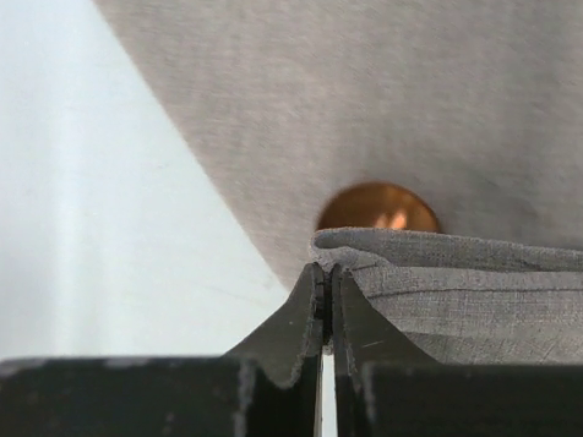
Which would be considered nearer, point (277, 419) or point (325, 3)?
point (277, 419)

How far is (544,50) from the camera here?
165 mm

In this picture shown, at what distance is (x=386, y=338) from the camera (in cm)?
8.8

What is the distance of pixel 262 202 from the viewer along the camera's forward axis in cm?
24.2

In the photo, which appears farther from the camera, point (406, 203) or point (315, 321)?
point (406, 203)

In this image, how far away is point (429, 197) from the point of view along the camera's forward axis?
19.2 cm

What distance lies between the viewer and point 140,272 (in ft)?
0.991

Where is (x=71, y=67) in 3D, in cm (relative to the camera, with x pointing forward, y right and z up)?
(32.8, -14.6, 10.0)

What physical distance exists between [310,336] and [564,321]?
0.116 metres

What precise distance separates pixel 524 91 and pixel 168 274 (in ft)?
0.700

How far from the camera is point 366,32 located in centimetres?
20.4

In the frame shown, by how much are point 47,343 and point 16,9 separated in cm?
24.4

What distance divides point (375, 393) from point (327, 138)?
0.190 m

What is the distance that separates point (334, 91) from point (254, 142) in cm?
5.1

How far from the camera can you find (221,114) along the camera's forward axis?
9.92 inches

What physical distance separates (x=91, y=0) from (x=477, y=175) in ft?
0.879

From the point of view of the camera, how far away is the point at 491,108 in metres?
0.176

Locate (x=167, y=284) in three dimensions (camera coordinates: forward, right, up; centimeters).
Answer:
(28.9, -7.3, -3.9)

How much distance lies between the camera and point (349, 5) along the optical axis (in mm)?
207

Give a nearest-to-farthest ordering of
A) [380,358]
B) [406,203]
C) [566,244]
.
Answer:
1. [380,358]
2. [566,244]
3. [406,203]

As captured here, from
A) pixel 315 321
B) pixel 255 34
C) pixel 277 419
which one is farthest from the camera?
pixel 255 34

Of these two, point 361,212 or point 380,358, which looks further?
point 361,212

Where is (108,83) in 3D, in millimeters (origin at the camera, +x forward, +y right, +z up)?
(307, -114, 85)
